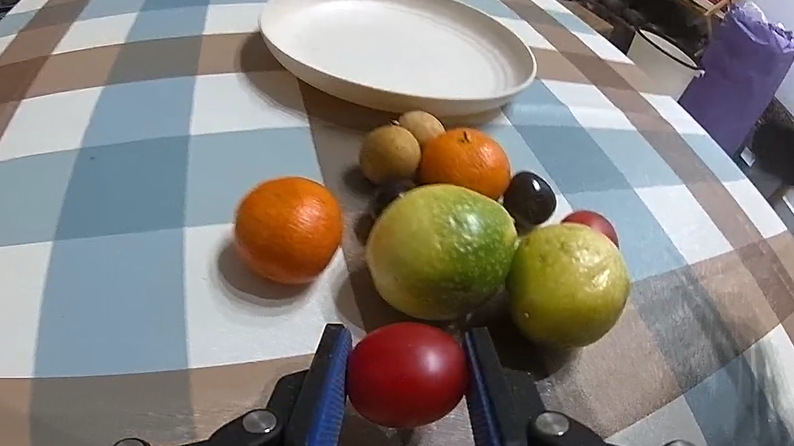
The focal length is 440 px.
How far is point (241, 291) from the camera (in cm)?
19.0
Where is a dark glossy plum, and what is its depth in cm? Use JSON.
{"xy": [529, 200], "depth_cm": 24.3}
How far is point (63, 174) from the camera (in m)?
0.207
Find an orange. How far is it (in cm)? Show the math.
Pixel: (288, 229)
Edge pixels: (233, 231), (343, 231)
Span in pixels = 343 - 233 = 110 px
Actual span ≈ 4.7 cm
Depth = focal length · actual span / span in pixels = 440 · 4.7 / 110 = 18.8 cm
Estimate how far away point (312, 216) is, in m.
0.179
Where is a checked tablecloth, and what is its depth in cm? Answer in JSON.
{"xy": [58, 149], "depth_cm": 21.9}
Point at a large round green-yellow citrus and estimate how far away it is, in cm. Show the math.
Pixel: (441, 251)
Edge pixels: (372, 228), (505, 278)
Span in pixels = √((505 - 372)² + (278 - 228)²) = 142 px
Actual span ≈ 5.8 cm
Depth = focal length · actual span / span in pixels = 440 · 5.8 / 142 = 18.0 cm
